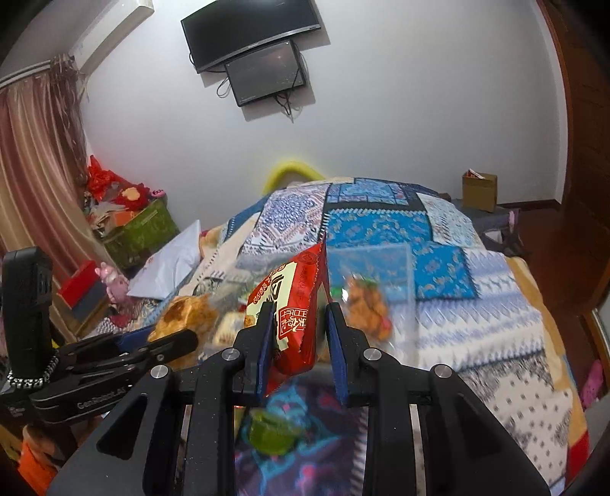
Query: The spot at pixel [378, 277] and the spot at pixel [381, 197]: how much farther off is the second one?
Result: 21.2cm.
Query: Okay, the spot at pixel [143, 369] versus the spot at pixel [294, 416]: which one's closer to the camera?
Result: The spot at pixel [143, 369].
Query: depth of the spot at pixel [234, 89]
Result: 100.8cm.
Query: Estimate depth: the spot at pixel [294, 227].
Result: 50.4cm.
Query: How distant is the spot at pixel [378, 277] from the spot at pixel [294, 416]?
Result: 20.2cm.
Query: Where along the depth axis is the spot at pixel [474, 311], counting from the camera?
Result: 23.6cm.
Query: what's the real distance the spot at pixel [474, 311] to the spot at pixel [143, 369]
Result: 34.4cm.
